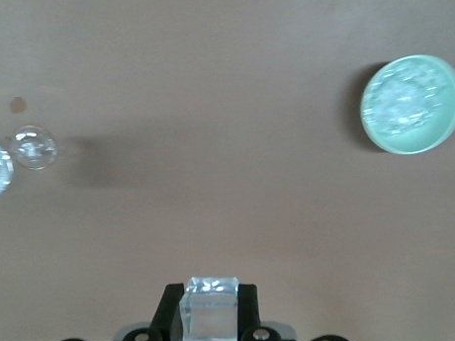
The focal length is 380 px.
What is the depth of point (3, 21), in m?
0.55
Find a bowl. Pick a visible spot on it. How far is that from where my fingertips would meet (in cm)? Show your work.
Where the fingertips would meet: pixel (210, 304), depth ≈ 16.4 cm
Bowl: pixel (378, 130), depth ≈ 55.4 cm
Forward = object depth - fingertip depth = 55.4 - 16.4 = 39.0 cm
Right of the fingertips ≈ 21.8 cm
Down from the fingertips ≈ -11.0 cm
Straight-line distance = √(forward² + right² + down²) = √(39.0² + 21.8² + (-11.0)²) = 46.0 cm
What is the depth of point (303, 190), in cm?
60.6
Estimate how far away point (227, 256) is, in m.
0.64
